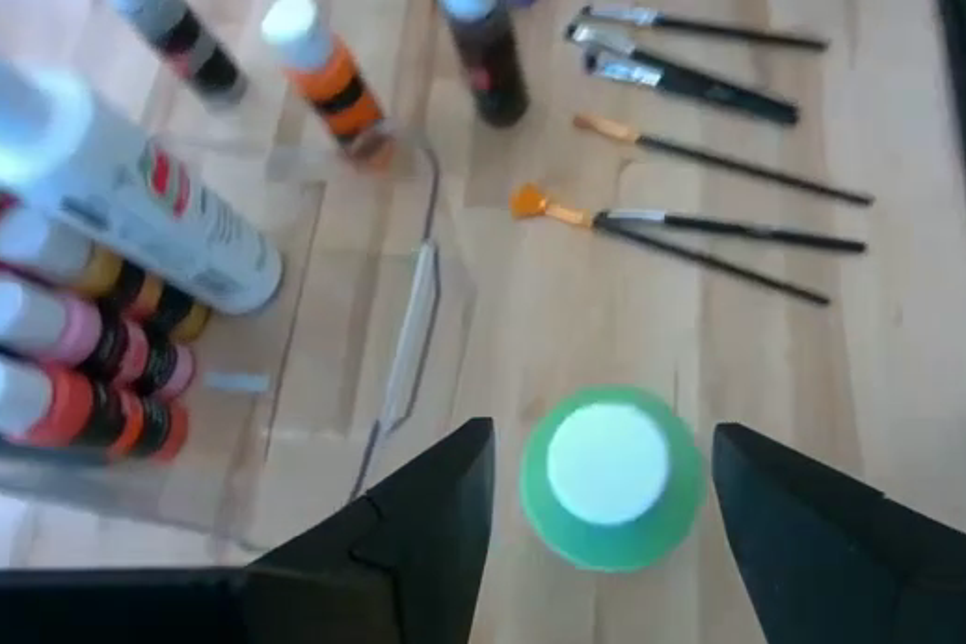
Relative to where the hand is now, is the white bottle near (58,151) left or right?
left
Before grasping the smooth white cap near (609,449), what lateral and vertical alignment move is needed?
0.003m right; 0.014m down
To aim the TCP right at the white bottle near (58,151), is that up or down in the image?
up
